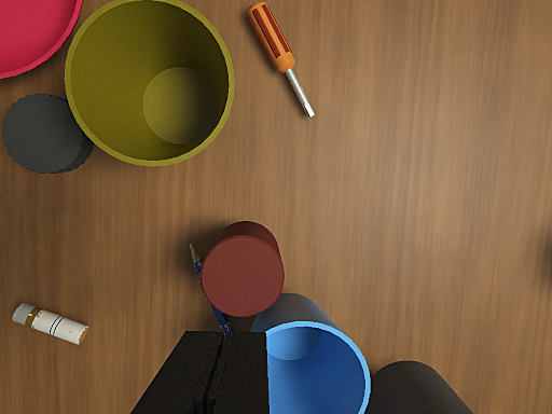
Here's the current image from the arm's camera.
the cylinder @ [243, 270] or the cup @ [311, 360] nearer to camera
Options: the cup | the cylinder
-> the cylinder
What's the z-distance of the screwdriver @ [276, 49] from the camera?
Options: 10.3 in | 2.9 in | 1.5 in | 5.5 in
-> 10.3 in
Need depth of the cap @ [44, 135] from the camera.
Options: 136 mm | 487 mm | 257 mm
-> 257 mm
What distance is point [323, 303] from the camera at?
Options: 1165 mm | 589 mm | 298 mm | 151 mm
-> 298 mm
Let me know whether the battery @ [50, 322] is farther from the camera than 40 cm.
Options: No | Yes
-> No
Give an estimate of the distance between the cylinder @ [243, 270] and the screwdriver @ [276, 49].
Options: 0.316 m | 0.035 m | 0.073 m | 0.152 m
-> 0.152 m
